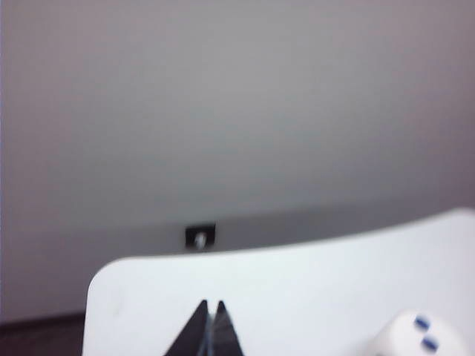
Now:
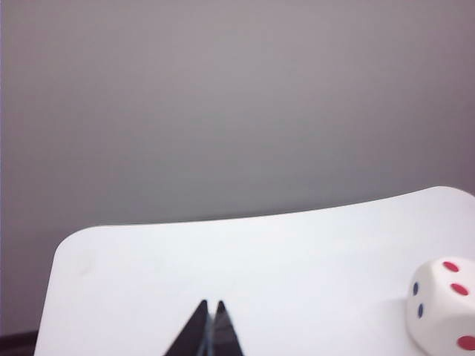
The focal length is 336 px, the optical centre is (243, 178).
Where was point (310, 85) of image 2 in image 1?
[333, 99]
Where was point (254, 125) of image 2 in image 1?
[273, 137]
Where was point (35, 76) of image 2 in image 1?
[59, 93]
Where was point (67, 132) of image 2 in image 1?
[91, 145]
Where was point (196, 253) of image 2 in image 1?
[217, 293]
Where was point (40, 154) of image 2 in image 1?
[64, 165]
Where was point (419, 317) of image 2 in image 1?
out of view
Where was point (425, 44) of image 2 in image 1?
[456, 57]
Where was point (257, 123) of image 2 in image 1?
[276, 135]
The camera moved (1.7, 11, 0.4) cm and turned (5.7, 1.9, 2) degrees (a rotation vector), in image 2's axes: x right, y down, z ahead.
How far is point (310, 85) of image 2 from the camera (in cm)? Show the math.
Match in image 1: (333, 99)
Lens distortion: small
With the camera's turn undone = (333, 99) rotated by (-5.7, -1.9, -2) degrees = (317, 131)
Parallax in y = 131 - 85 = 46 px
Pixels from centre = 131 - 178 = -47 px
Depth = (focal length * move down - pixels from centre * move ahead) / parallax = (336 * 11 - (-47) * 0.4) / 46 = (3696 - (-18.8)) / 46 = 3714.8 / 46 = 80.8 cm
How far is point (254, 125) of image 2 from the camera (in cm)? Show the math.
Match in image 1: (273, 137)
Lens distortion: small
With the camera's turn undone = (273, 137) rotated by (-5.7, -1.9, -2) degrees = (261, 170)
Parallax in y = 170 - 125 = 45 px
Pixels from centre = 170 - 178 = -8 px
Depth = (focal length * move down - pixels from centre * move ahead) / parallax = (336 * 11 - (-8) * 0.4) / 45 = (3696 - (-3.2)) / 45 = 3699.2 / 45 = 82.2 cm
